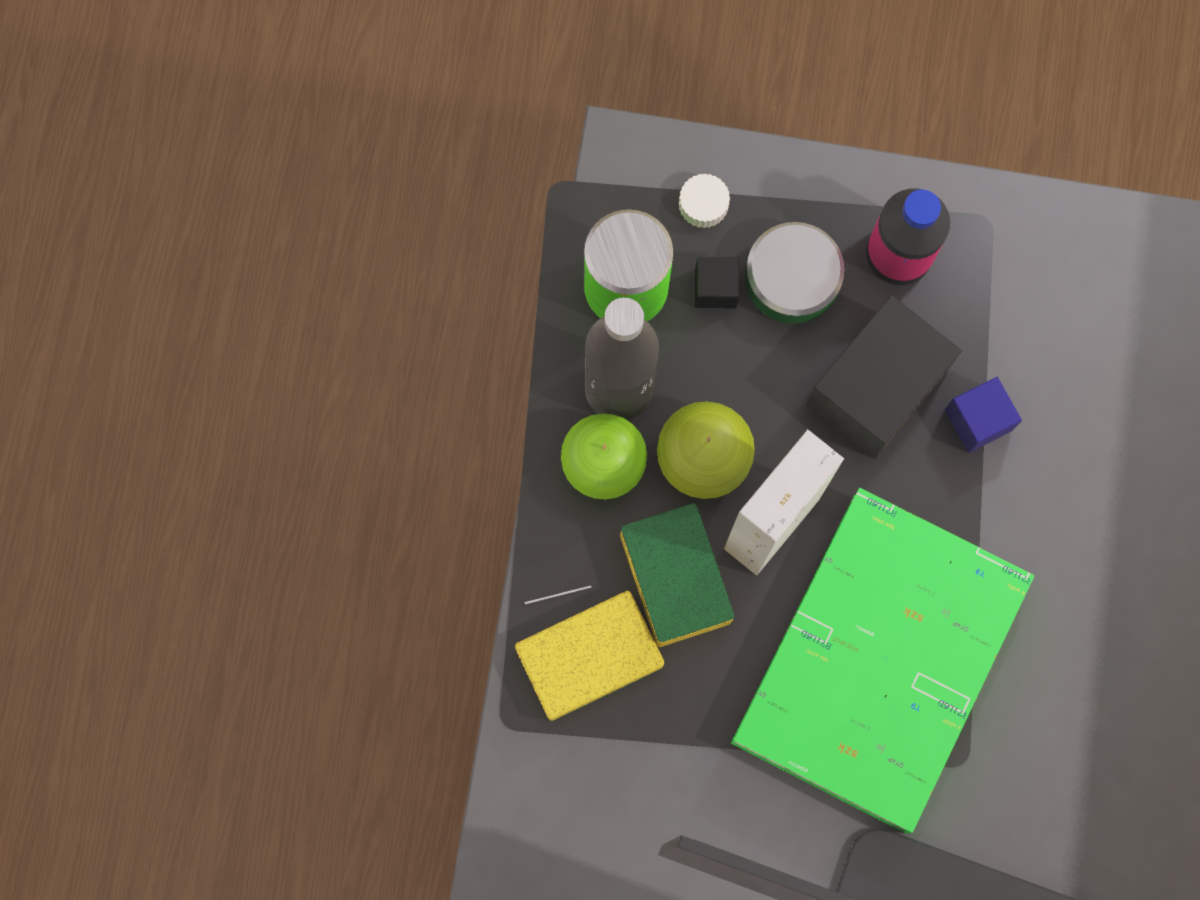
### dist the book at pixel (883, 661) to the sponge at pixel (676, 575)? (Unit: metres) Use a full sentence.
The Euclidean distance from the book at pixel (883, 661) to the sponge at pixel (676, 575) measures 0.19 m.

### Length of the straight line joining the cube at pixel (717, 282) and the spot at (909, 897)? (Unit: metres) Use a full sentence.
The cube at pixel (717, 282) and the spot at (909, 897) are 0.55 m apart.

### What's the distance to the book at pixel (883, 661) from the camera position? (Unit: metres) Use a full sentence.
The book at pixel (883, 661) appears at a camera distance of 1.73 m.

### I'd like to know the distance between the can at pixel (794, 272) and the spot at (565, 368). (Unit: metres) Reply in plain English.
Straight-line distance, the can at pixel (794, 272) to the spot at (565, 368): 0.22 m.

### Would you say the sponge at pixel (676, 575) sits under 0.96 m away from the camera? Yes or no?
no

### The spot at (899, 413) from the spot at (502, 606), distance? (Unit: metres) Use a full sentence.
Going straight from the spot at (899, 413) to the spot at (502, 606) covers 0.38 m.

